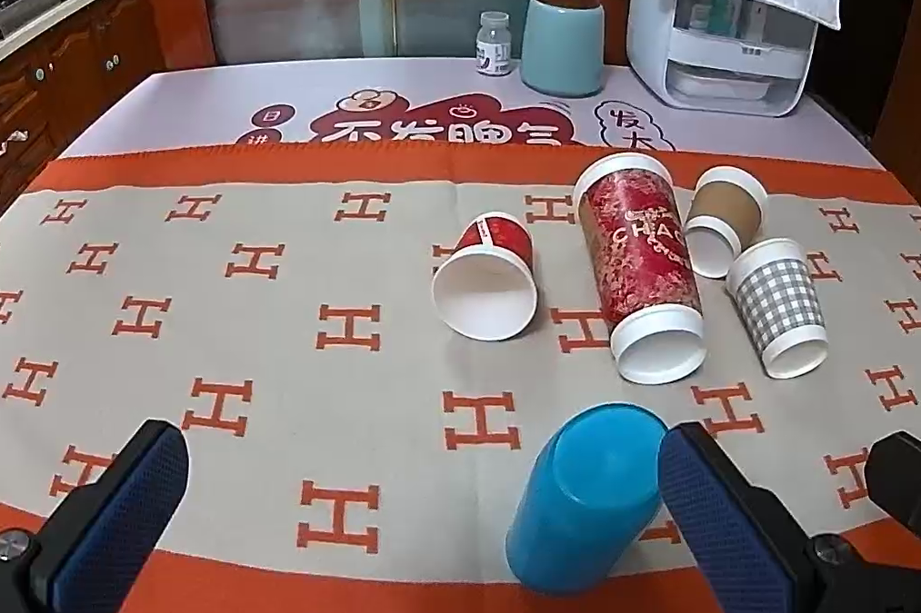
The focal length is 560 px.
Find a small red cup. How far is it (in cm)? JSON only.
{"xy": [485, 276], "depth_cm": 35.0}
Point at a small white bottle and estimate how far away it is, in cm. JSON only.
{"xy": [493, 44], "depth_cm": 68.8}
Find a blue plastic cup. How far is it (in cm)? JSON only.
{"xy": [588, 503], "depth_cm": 18.9}
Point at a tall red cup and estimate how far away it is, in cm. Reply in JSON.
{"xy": [643, 267], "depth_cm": 32.9}
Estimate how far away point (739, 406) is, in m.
0.317
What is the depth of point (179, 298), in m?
0.409
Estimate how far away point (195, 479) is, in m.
0.294
